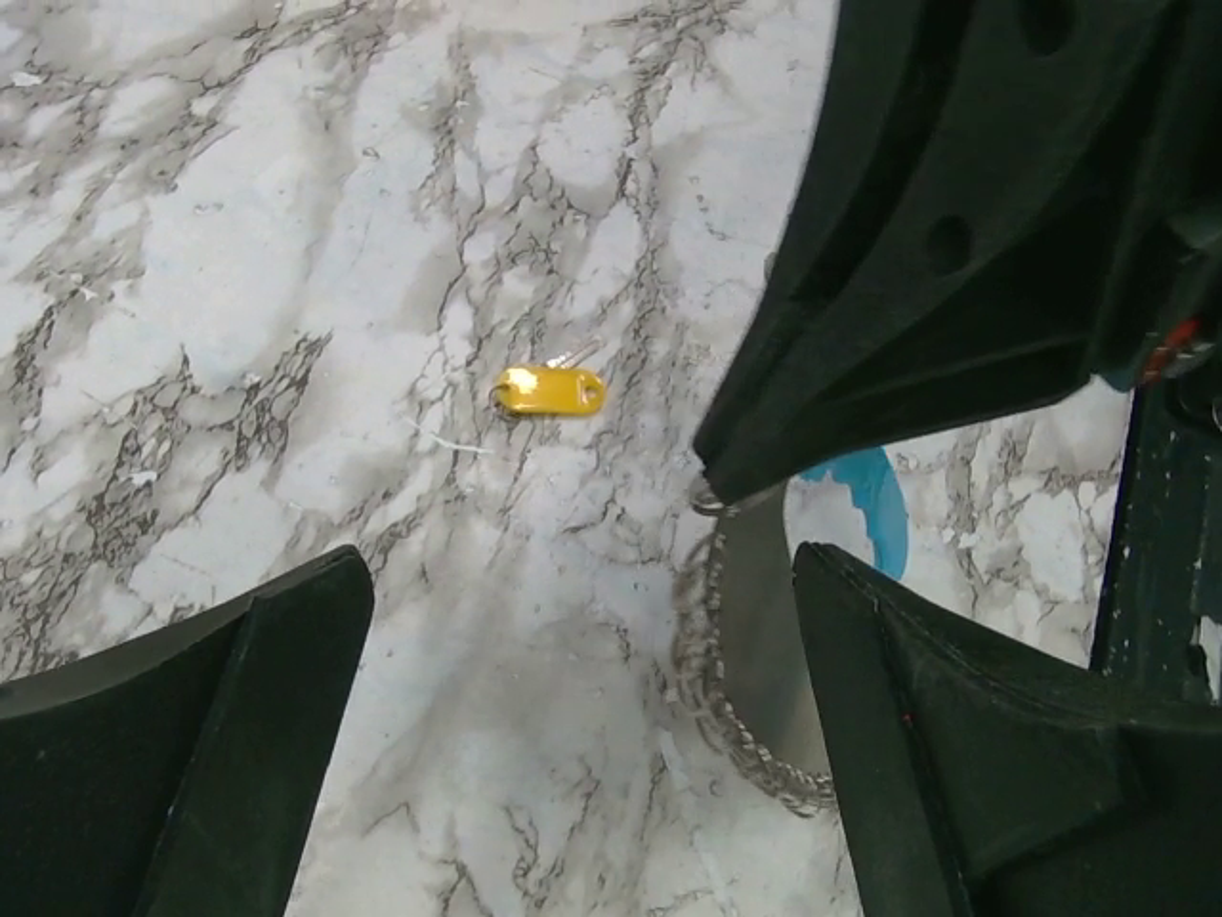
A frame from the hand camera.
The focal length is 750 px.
Q1. Horizontally in the photo, is the path from the marble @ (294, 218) to the small yellow key to the right or to the left?
A1. right

Q2. with the small yellow key as reference, is the marble up or down in the image
A2. up

Q3. Is the small yellow key narrow enough to grasp if the fingers open to 40 mm? Reply YES or NO.
A3. YES

